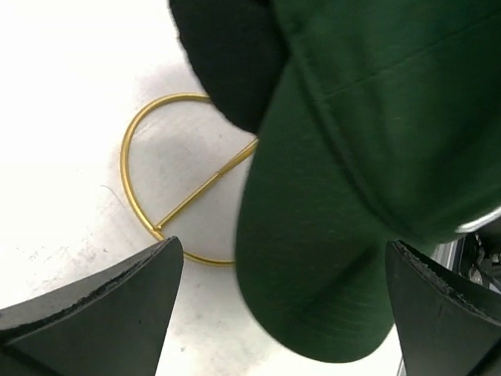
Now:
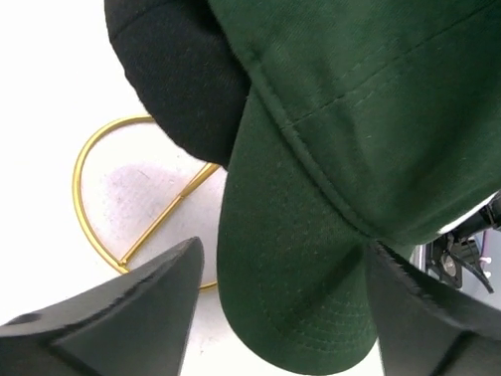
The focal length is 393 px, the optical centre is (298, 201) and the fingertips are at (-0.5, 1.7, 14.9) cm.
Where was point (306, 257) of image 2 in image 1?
[323, 235]
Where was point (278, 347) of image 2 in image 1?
[291, 330]
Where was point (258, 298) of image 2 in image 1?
[276, 269]
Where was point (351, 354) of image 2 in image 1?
[362, 345]
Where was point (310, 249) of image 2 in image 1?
[328, 226]
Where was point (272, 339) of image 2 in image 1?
[285, 322]
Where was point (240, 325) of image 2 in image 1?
[255, 303]
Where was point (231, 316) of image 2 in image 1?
[247, 294]
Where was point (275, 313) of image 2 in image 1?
[289, 295]
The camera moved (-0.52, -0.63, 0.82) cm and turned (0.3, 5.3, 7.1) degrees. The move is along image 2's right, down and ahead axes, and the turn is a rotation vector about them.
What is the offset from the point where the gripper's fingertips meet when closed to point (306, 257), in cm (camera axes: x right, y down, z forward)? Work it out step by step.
Same point in image 1: (323, 235)
Lens distortion: small
Corrected for the turn = (323, 235) rotated by (-0.3, -5.3, -7.1) degrees = (291, 236)
Parallax in y = 236 - 257 = -21 px
Pixels from centre = 236 - 201 = 35 px
Depth = (focal length × move down - pixels from centre × move ahead) / parallax = (393 × (-0.63) - 35 × 0.82) / (-21) = (-247.59 - 28.7) / (-21) = -276.29 / (-21) = 13.2 cm
Right of the camera = (x - centre x) × depth / focal length = (306 - 298) × 13.2 / 393 = 0.3 cm
Down from the camera = (y - centre y) × depth / focal length = (257 - 201) × 13.2 / 393 = 1.9 cm
Offset = (right, down, depth) - fingertips = (0.3, 1.9, 13.2) - (-0.5, 1.7, 14.9) = (0.8, 0.2, -1.7) cm
Between the fingers? maybe
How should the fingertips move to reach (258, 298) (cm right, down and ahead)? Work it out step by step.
Same point in image 1: (276, 269)
Lens distortion: small
Corrected for the turn = (276, 269) rotated by (-0.3, -5.3, -7.1) degrees = (248, 276)
Parallax in y = 276 - 298 = -22 px
Pixels from centre = 276 - 201 = 75 px
Depth = (focal length × move down - pixels from centre × move ahead) / parallax = (393 × (-0.63) - 75 × 0.82) / (-22) = (-247.59 - 61.5) / (-22) = -309.09 / (-22) = 14.0 cm
Right of the camera = (x - centre x) × depth / focal length = (258 - 298) × 14.0 / 393 = -1.4 cm
Down from the camera = (y - centre y) × depth / focal length = (298 - 201) × 14.0 / 393 = 3.5 cm
Offset = (right, down, depth) - fingertips = (-1.4, 3.5, 14.0) - (-0.5, 1.7, 14.9) = (-0.9, 1.8, -0.9) cm
Between the fingers? yes
